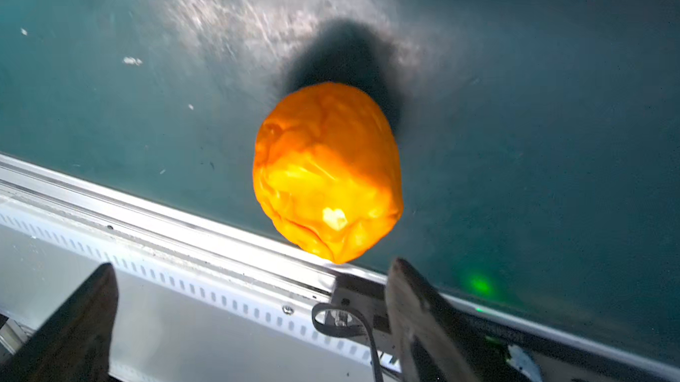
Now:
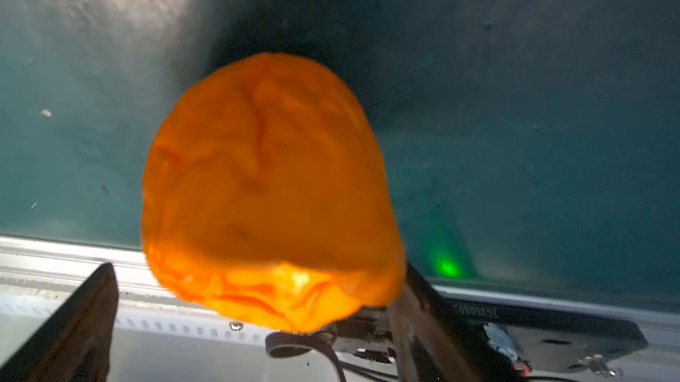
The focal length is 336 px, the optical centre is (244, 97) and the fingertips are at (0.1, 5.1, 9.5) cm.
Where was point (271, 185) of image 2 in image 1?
[326, 142]
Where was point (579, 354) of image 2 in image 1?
out of view
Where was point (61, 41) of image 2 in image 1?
[212, 64]
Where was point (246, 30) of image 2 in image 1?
[320, 69]
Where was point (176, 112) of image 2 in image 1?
[278, 107]
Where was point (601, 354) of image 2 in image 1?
out of view
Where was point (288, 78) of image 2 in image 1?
[341, 95]
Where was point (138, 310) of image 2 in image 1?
[212, 280]
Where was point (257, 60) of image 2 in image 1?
[325, 85]
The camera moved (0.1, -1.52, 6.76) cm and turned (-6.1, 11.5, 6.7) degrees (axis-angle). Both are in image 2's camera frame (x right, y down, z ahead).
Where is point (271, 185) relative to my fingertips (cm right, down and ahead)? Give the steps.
Match in image 1: (326, 142)
Lens distortion: small
Corrected for the turn = (326, 142) rotated by (6.1, -11.5, -6.7) degrees = (259, 100)
Disparity in y = 100 - 185 = -85 px
Pixels from centre = 100 - 97 = 3 px
Depth = (focal length * move down - pixels from centre * move ahead) / disparity = (336 * (-1.52) - 3 * 6.76) / (-85) = (-510.72 - 20.28) / (-85) = -531 / (-85) = 6.2 cm
Right of the camera = (x - centre x) * depth / focal length = (271 - 244) * 6.2 / 336 = 0.5 cm
Down from the camera = (y - centre y) * depth / focal length = (185 - 97) * 6.2 / 336 = 1.6 cm
From the fingertips = (right, down, depth) - fingertips = (0.5, 1.6, 6.2) - (0.1, 5.1, 9.5) = (0.4, -3.5, -3.3) cm
Between the fingers? no
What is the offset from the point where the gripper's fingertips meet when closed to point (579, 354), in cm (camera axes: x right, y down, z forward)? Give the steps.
Match in image 1: out of view, so can't triangulate
Estimated depth: about 19.9 cm
Right of the camera: about 19.8 cm
Down from the camera: about 14.2 cm
From the fingertips = (right, down, depth) - fingertips = (19.8, 14.2, 19.9) - (0.1, 5.1, 9.5) = (19.7, 9.1, 10.4) cm
Between the fingers? no
